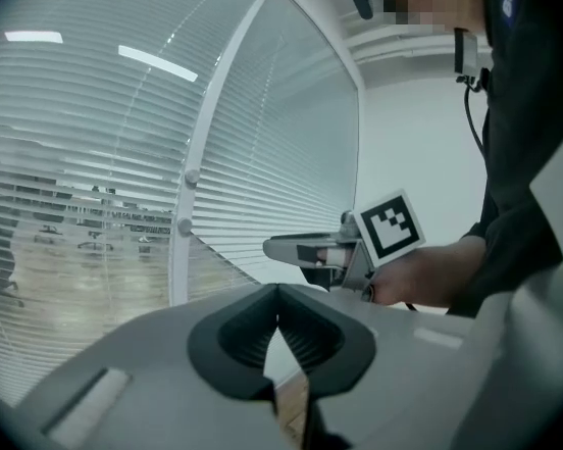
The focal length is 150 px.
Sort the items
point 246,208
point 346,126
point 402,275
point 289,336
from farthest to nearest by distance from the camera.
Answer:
point 346,126
point 246,208
point 402,275
point 289,336

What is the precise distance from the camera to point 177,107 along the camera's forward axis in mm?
214

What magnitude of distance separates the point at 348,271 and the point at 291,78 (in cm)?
59.8

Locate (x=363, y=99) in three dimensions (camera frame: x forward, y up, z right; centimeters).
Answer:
(82.9, 89.7, 60.6)

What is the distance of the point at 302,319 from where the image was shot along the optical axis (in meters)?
0.082

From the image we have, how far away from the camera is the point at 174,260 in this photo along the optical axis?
0.888 ft

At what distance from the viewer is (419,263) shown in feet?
0.457

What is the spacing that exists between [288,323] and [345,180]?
2.621 feet

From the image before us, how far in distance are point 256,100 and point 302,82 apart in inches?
10.48

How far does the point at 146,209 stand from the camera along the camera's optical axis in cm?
22.8

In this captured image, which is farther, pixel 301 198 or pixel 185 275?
pixel 301 198

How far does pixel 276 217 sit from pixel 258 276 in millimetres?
175

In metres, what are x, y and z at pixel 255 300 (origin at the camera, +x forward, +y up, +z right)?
(0.085, -0.044, -0.015)

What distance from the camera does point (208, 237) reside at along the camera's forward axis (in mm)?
311

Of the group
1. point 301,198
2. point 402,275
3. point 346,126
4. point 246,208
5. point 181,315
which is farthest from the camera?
point 346,126

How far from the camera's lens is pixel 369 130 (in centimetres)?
83.2

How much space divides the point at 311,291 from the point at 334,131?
0.741 meters

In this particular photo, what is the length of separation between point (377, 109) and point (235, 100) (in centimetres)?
105.6

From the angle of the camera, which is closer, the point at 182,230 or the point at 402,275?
the point at 402,275

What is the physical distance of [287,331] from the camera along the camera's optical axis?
0.098 meters

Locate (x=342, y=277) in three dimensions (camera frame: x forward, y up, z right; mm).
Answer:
(164, -59, 68)

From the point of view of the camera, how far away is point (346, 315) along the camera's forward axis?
2.69 inches
